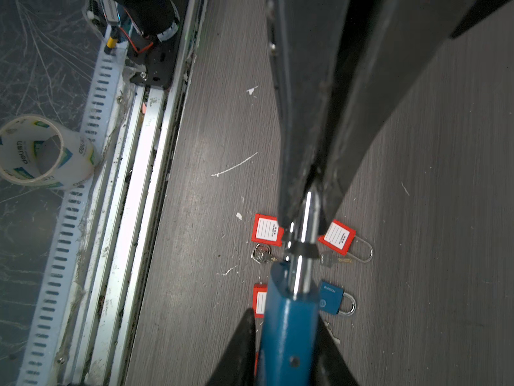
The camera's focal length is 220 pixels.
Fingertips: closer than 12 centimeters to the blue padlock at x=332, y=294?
No.
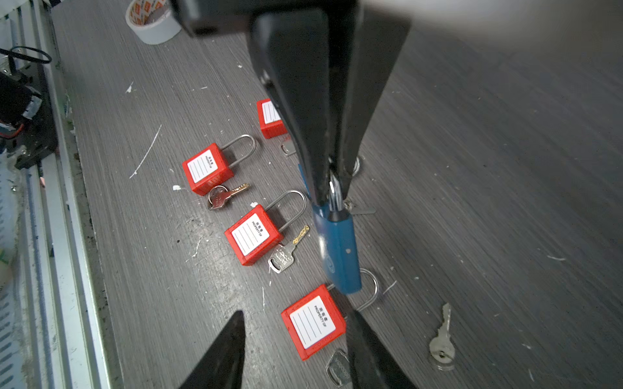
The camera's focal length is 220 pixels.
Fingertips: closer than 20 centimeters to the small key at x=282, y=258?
Yes.
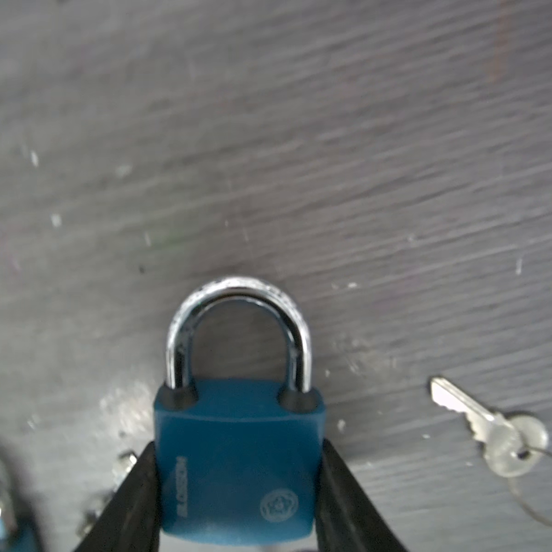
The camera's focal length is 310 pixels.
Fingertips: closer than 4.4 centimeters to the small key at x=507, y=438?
No.
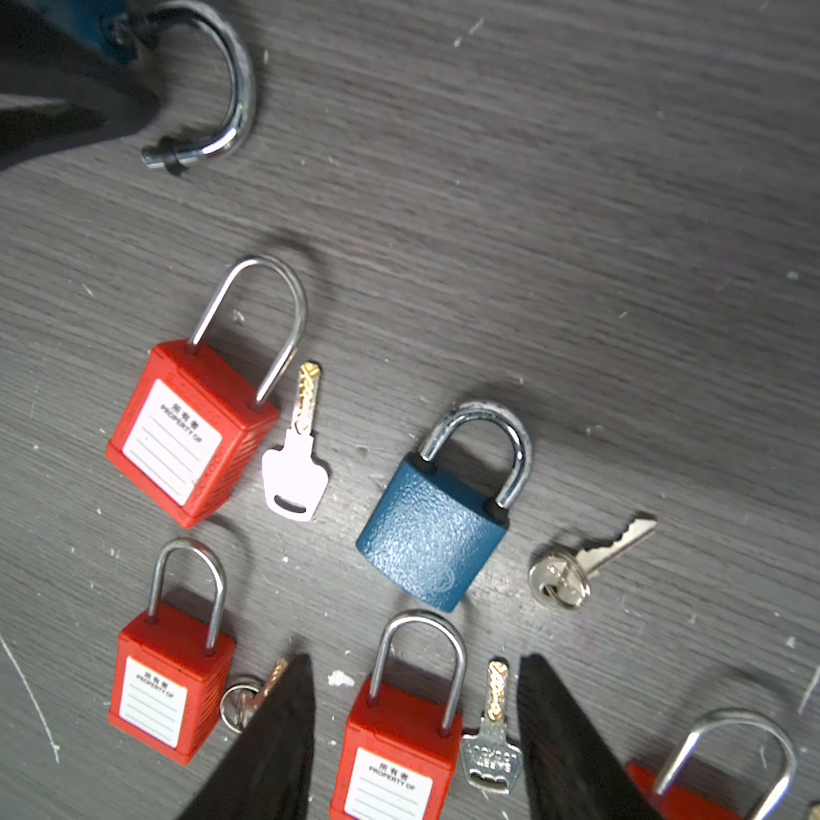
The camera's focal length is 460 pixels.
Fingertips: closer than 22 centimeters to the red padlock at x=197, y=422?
Yes.
